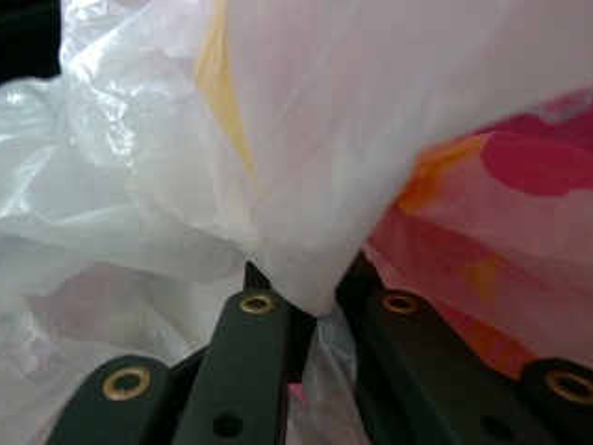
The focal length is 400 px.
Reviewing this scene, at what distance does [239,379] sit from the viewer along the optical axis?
0.185ft

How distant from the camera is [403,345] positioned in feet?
0.21

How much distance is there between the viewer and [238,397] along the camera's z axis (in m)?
0.05

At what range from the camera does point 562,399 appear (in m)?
0.06

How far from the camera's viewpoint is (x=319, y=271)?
82 millimetres

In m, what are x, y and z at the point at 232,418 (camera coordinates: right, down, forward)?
(-0.008, 0.025, 0.050)

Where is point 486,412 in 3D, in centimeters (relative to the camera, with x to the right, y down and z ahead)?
(2.4, 2.4, 5.2)

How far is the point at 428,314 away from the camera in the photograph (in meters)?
0.07

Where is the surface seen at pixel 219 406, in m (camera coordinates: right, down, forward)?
(-0.010, 0.024, 0.051)

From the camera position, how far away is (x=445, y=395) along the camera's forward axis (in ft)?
0.18

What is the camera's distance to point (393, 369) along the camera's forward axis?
0.07 m

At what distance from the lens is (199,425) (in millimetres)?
48
